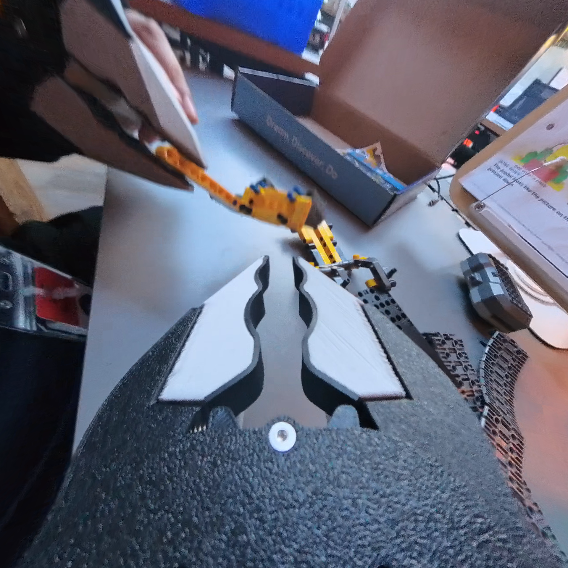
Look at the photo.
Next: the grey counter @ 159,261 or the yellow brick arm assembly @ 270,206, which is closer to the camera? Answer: It's the yellow brick arm assembly.
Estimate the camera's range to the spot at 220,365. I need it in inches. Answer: I'd estimate 2.8 in.
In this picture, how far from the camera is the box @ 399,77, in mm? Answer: It's roughly 456 mm from the lens.
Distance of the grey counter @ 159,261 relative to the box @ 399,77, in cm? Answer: About 55.9 cm, straight-line.
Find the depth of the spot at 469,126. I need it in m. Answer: Close to 0.417 m.
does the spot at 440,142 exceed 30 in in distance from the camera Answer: No
